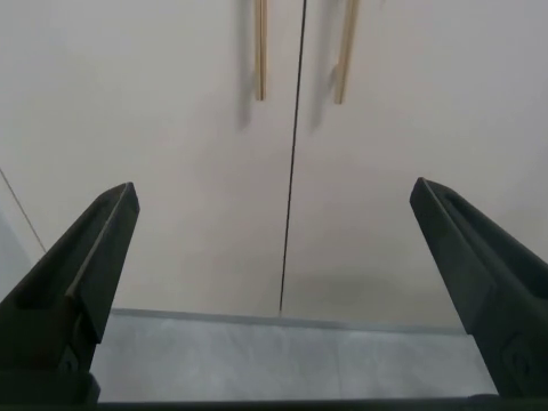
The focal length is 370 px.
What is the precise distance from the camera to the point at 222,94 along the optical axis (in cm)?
40.9

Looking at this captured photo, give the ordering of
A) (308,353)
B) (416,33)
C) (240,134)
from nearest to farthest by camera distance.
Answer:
(416,33), (240,134), (308,353)

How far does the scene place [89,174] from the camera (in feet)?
1.578

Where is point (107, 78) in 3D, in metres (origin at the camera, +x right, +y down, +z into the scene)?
(-0.179, -0.137, 0.394)

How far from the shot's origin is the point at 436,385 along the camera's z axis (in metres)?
0.761

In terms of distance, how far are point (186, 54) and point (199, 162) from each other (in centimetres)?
13.7

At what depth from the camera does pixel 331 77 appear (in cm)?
39.7

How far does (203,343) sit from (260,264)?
0.972ft

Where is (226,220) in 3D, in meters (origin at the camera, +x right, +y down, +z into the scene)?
(-0.070, 0.023, 0.544)

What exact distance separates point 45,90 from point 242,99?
220mm

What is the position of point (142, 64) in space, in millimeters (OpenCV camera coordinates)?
(-138, -147, 385)

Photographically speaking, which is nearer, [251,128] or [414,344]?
[251,128]

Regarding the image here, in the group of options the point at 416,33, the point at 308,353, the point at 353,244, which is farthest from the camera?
the point at 308,353

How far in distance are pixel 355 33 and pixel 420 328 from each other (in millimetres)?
678

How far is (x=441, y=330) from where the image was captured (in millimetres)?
832

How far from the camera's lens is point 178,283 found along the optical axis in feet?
2.129

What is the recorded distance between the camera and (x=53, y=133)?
438 millimetres

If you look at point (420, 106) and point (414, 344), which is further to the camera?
point (414, 344)

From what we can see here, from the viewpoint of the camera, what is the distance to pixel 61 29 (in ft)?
1.173

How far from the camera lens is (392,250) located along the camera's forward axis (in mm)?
585

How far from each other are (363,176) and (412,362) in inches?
19.71

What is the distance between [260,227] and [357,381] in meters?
0.421

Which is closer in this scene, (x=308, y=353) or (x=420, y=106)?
(x=420, y=106)
